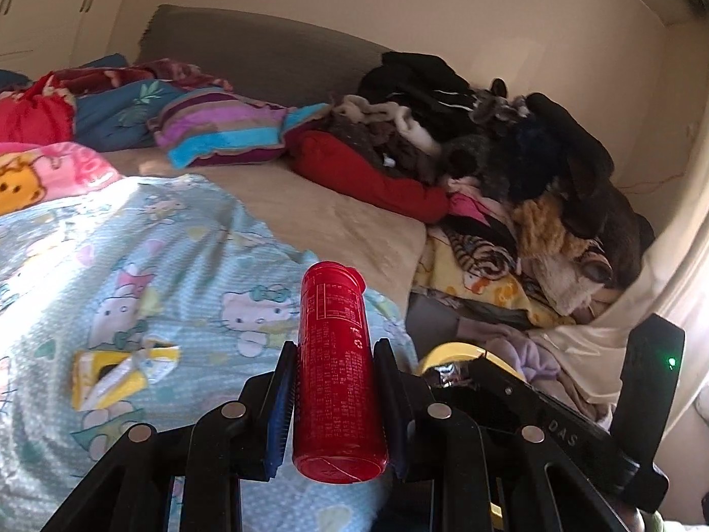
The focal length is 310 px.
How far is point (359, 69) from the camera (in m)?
1.272
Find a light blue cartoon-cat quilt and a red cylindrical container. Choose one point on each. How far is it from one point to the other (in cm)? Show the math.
Light blue cartoon-cat quilt: pixel (79, 270), depth ≈ 28.1 cm
Red cylindrical container: pixel (337, 372), depth ≈ 9.9 cm
Difference in the image plane ≈ 30.4 cm
Depth difference = 28.1 - 9.9 = 18.2 cm
Total distance = √(difference in the image plane² + depth difference²) = √(30.4² + 18.2²) = 35.4 cm
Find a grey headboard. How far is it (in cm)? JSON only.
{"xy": [257, 51], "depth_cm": 130.3}
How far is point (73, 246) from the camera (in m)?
0.300
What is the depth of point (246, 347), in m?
0.313
